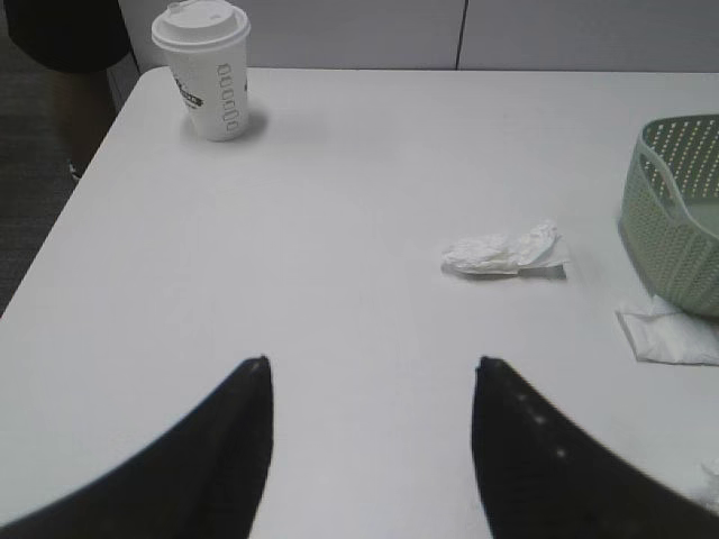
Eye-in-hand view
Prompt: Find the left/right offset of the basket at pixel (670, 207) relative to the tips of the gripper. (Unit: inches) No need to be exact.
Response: right 9

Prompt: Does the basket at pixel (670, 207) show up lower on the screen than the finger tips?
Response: no

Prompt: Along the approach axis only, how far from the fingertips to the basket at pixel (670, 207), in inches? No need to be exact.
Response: 12

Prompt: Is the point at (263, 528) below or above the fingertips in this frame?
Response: below

